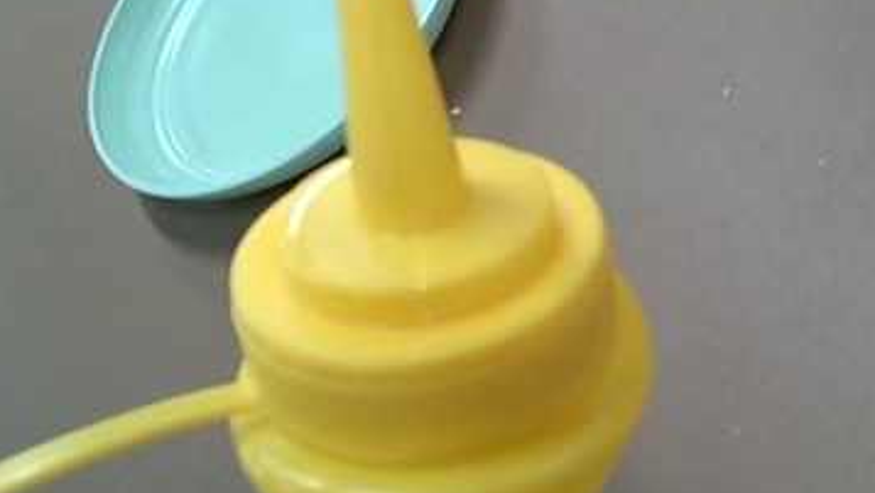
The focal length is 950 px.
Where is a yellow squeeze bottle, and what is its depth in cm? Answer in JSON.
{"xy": [447, 374], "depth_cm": 9.0}
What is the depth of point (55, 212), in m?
0.443
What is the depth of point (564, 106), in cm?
33.6
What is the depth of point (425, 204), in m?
0.094
